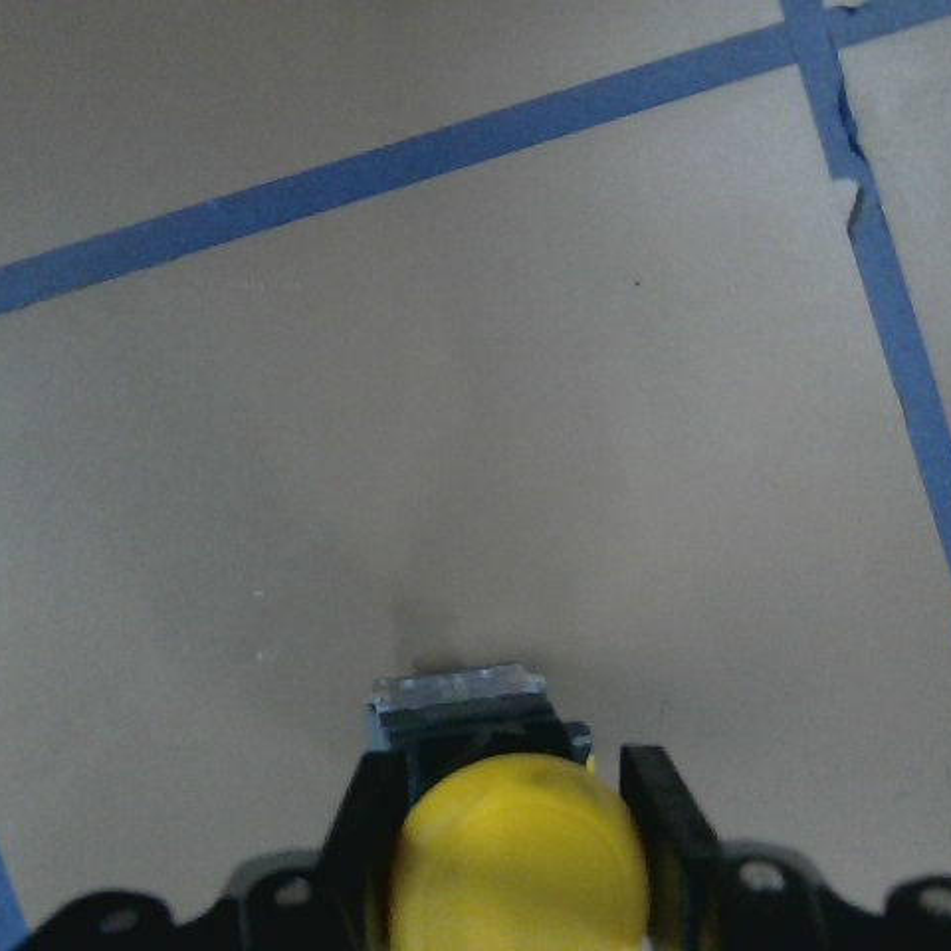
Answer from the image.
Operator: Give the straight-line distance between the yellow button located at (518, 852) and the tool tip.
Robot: The fingertips are 1.1 in from the yellow button located at (518, 852).
